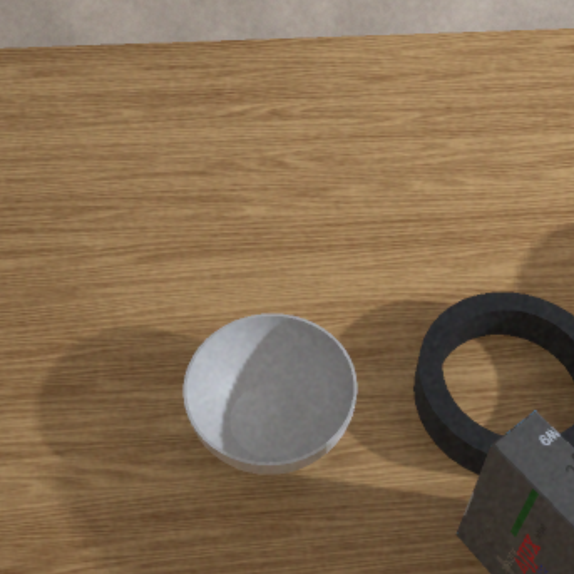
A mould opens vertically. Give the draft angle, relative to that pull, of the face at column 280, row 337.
21 degrees
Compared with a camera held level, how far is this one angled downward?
54 degrees
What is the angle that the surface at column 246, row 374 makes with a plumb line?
46 degrees
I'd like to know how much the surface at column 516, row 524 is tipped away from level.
90 degrees
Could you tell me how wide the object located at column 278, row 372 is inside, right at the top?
80 millimetres
